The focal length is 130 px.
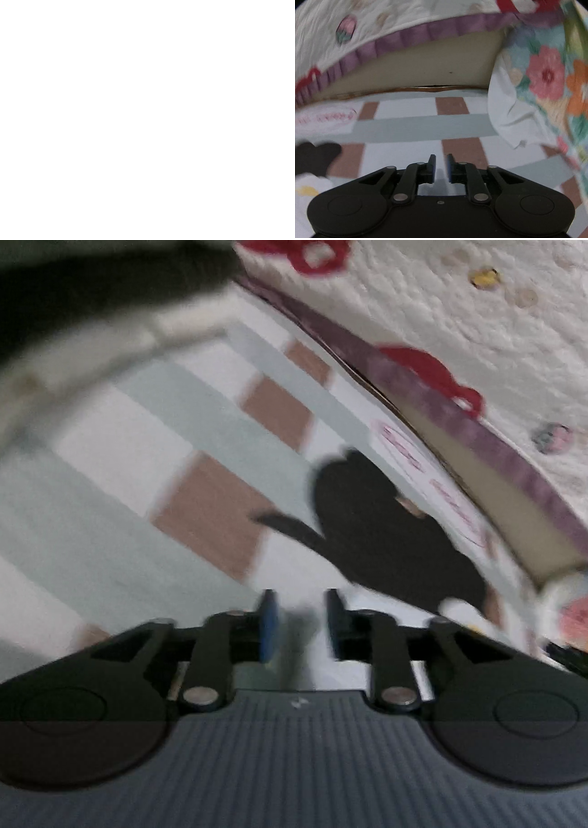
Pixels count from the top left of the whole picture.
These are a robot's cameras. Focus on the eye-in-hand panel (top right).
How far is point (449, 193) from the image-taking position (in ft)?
0.555

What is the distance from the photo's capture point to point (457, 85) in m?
0.364

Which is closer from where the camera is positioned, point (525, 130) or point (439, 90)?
point (525, 130)

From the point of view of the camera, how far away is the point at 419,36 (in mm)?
237

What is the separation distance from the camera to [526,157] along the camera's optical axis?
20.9cm

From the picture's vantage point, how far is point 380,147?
0.217m

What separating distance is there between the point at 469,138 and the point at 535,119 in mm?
175

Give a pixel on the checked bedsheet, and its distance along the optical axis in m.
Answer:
(408, 126), 0.254 m

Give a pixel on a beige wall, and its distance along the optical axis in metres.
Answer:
[423, 70], 0.317 metres

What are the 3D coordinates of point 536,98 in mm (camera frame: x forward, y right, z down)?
(308, 267, -81)

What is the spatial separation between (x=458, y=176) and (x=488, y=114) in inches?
8.72

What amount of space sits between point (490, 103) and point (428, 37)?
0.201 m

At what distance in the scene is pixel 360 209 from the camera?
0.044 meters

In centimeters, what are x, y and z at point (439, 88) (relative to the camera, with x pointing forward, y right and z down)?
(34.9, -0.3, -10.1)

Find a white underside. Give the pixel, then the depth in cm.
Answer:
[505,113], 27.3 cm

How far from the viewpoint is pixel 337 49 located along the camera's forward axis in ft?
0.755

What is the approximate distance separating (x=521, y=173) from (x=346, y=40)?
18.21 inches

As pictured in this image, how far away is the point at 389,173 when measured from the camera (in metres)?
0.078

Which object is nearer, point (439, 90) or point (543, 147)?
point (543, 147)

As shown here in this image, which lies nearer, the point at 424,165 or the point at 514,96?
the point at 424,165
